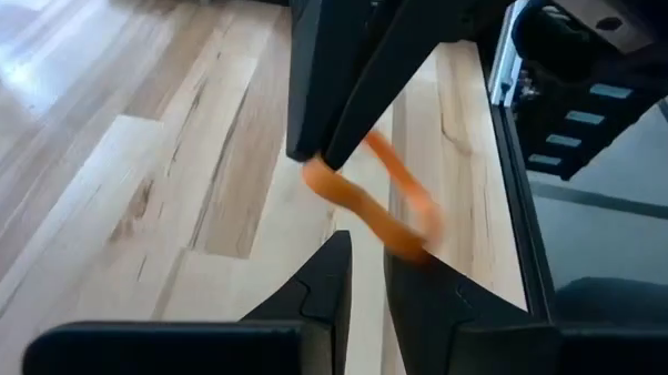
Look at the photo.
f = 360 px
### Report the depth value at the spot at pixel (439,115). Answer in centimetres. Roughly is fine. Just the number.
33

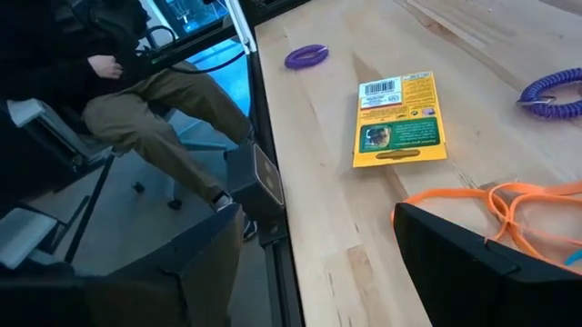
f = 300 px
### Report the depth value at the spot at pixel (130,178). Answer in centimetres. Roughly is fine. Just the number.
192

